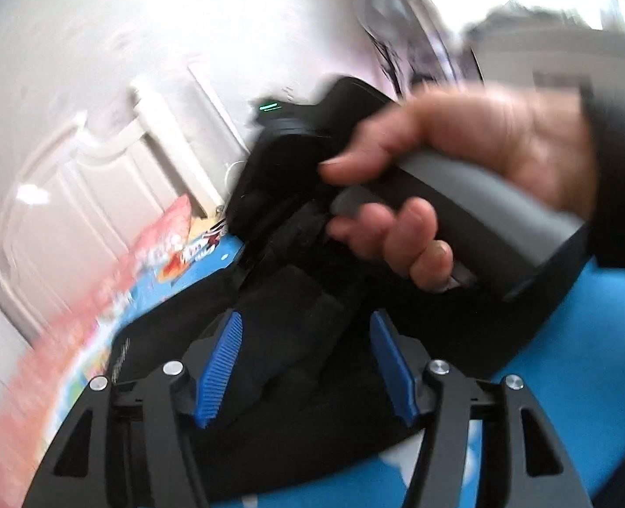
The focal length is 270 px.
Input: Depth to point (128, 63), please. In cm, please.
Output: 61.1
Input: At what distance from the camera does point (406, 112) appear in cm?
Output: 12.0
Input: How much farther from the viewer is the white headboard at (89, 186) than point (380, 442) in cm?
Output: 61.9
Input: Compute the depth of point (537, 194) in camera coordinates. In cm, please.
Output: 8.7
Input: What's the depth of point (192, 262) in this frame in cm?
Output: 53.2
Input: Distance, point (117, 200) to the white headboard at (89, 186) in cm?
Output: 14.5
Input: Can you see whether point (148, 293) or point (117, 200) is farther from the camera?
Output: point (117, 200)
